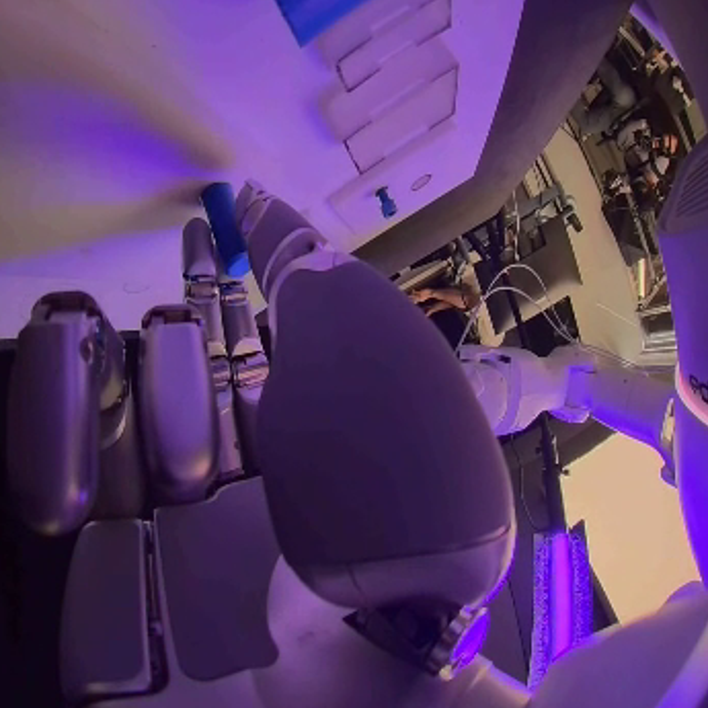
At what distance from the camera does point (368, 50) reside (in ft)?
0.273

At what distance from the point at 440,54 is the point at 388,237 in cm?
29.9

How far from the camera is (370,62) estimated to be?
0.089 metres

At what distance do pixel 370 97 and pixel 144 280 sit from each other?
0.174 meters

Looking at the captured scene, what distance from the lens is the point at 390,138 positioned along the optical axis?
139 mm

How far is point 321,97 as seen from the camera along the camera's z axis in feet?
0.357

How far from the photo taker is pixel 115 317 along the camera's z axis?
0.168 metres

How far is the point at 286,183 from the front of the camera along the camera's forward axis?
0.157 metres

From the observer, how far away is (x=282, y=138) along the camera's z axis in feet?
0.393

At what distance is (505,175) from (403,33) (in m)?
0.417

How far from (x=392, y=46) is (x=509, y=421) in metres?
0.410

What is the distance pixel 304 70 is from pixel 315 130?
0.036 meters

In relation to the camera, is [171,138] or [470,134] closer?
[171,138]

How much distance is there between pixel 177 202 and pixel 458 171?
29.1cm

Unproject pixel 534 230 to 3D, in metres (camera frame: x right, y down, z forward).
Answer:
(1.035, -0.502, 1.338)

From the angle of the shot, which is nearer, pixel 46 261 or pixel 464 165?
pixel 46 261

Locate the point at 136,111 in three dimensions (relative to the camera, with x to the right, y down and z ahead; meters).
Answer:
(-0.076, -0.070, 0.062)

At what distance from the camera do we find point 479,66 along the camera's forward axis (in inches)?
5.22

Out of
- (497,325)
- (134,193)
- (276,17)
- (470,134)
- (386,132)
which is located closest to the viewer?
(276,17)

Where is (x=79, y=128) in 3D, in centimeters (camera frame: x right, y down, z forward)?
(-9.4, -6.2, 4.9)

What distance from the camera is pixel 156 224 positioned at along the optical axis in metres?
0.119

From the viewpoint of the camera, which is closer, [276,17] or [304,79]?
[276,17]

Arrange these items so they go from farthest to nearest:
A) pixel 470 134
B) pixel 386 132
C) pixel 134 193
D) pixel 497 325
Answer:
pixel 497 325 > pixel 470 134 > pixel 386 132 > pixel 134 193
